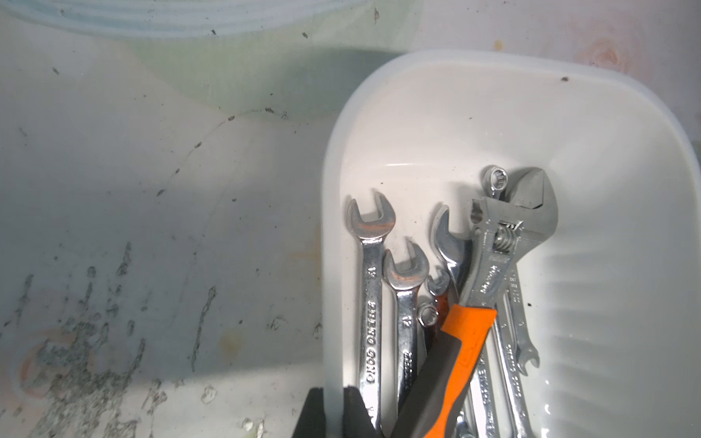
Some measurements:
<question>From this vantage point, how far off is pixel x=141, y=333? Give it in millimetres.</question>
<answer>About 119 mm from the camera.</answer>
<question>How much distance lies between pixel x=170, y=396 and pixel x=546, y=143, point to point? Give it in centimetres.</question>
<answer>I get 23.4 cm.</answer>
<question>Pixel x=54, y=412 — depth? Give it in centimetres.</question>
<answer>Close to 10.7 cm.</answer>
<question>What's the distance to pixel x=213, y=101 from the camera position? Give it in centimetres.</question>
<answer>It's 14.1 cm away.</answer>
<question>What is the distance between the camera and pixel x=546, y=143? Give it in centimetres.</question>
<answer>It's about 15.8 cm away.</answer>
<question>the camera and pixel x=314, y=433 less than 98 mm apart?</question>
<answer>Yes.</answer>
